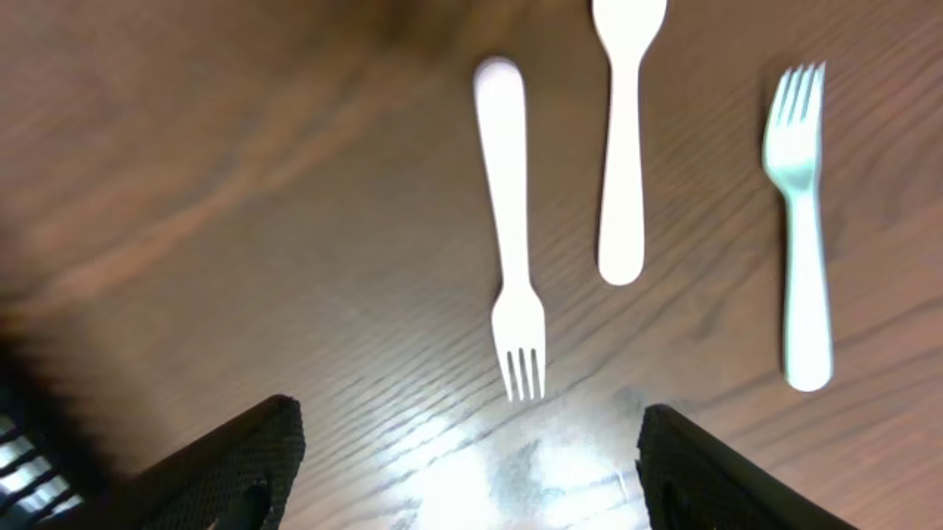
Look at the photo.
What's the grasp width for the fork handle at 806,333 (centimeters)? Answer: I'd estimate 2.2 cm.
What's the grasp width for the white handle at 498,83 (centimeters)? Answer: I'd estimate 1.8 cm.
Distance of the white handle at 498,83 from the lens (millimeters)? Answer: Around 219 mm.
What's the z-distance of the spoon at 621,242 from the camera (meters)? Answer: Its depth is about 0.233 m.
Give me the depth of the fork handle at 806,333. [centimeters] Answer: 24.3 cm or so.
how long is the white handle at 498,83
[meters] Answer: Around 0.105 m, longest side.
